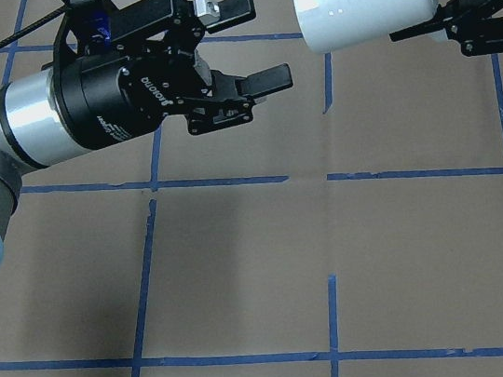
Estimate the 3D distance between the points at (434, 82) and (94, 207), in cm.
50.8
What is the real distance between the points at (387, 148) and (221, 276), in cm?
28.4
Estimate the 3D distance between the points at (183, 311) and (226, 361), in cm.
8.7
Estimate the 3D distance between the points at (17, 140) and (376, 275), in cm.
46.7
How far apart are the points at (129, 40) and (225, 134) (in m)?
0.45
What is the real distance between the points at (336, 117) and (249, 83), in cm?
36.6
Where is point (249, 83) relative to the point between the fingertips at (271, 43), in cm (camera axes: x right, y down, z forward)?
-2.2, 2.4, 4.7
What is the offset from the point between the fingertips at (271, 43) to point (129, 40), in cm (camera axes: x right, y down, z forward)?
-9.8, 0.9, -5.0
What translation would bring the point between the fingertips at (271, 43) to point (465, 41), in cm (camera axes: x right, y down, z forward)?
13.9, 1.3, -6.3
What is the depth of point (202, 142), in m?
0.92
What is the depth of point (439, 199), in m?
0.86
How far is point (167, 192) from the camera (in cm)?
89.2
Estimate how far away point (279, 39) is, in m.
0.99
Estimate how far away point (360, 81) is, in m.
0.94
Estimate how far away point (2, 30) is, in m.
1.02
